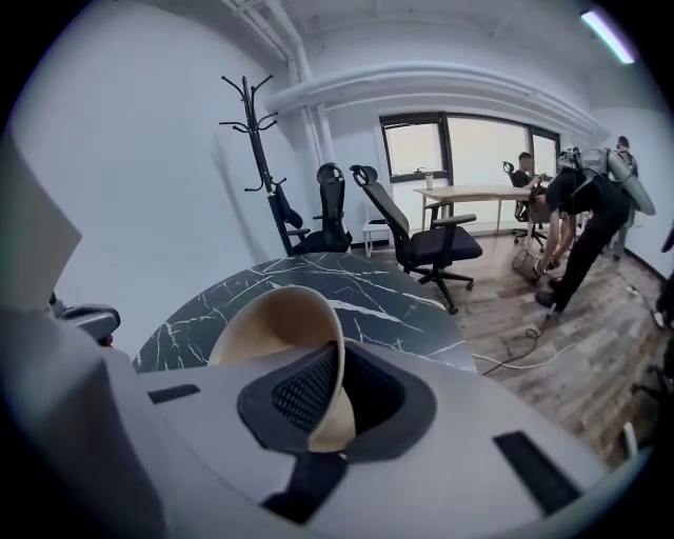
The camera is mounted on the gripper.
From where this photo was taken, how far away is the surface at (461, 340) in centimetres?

17.9 cm

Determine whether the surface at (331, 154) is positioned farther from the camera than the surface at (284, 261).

yes

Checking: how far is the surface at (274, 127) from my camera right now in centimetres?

133.3 cm

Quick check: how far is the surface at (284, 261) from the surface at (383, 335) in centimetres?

46.1 cm

